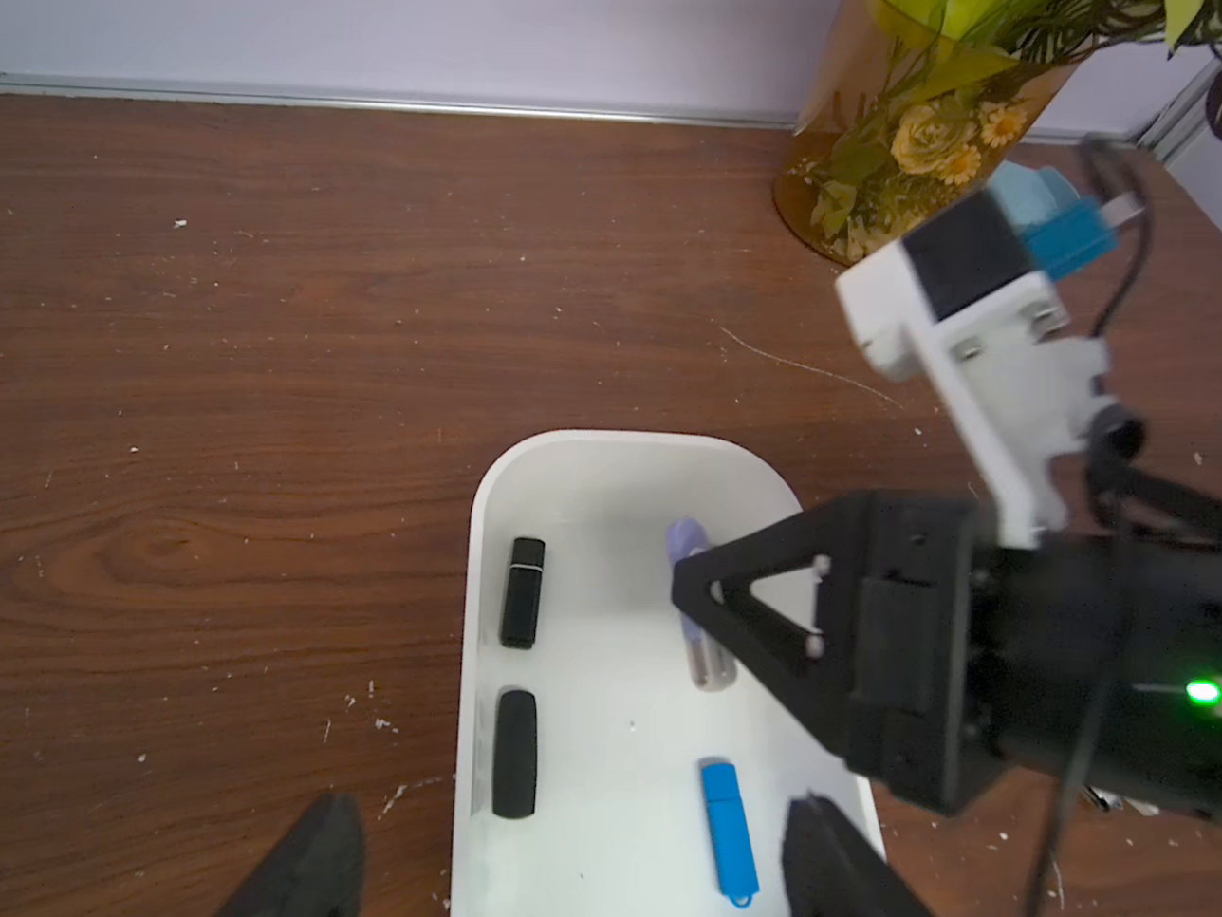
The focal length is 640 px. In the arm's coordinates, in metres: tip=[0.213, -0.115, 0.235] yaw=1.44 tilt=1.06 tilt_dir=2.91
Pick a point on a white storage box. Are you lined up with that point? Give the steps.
White storage box: pixel (585, 882)
Where the gripper would land if it went straight down: (490, 855)
Offset right in the image ≈ 0.043 m
Offset up in the image ≈ -0.010 m
Image right, in the arm's axes = (cos(yaw), sin(yaw)) = (cos(1.44), sin(1.44)) = (0.130, 0.991)
Image up, in the arm's axes = (-sin(yaw), cos(yaw)) = (-0.991, 0.130)
Move = offset right × image right + offset up × image up = 0.043 × (0.130, 0.991) + (-0.010) × (-0.991, 0.130) = (0.015, 0.041) m
New position = tip + move = (0.213, -0.115) + (0.015, 0.041) = (0.228, -0.074) m
Distance to move = √(0.015² + 0.041²) = 0.044 m
Lined up (within 0.02 m)? 0.044 ≥ 0.02, so no
